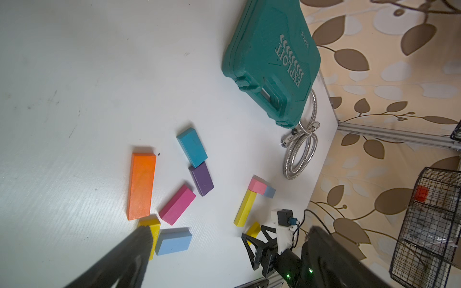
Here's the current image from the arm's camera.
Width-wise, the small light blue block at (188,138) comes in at 3.1 centimeters.
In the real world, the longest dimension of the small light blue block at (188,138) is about 6.2 centimeters.
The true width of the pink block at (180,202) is 3.1 centimeters.
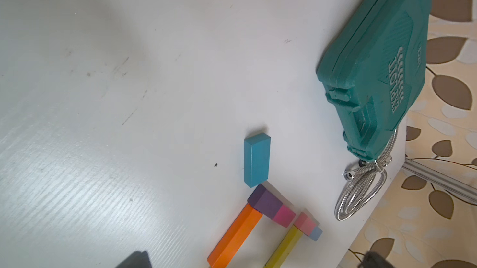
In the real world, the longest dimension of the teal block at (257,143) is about 6.3 centimeters.
